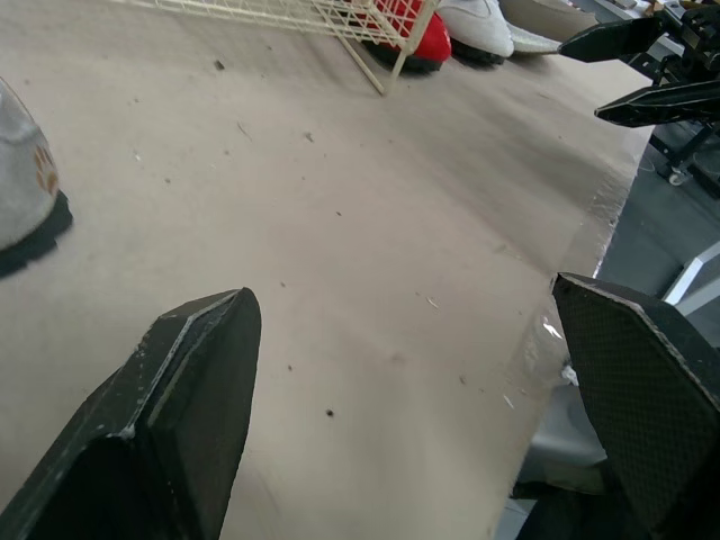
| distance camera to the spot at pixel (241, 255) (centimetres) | 16.2 |
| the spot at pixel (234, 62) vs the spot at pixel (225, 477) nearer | spot at pixel (225, 477) |
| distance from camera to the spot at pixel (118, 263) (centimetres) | 14.3 |
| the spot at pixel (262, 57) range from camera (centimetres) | 26.2 |
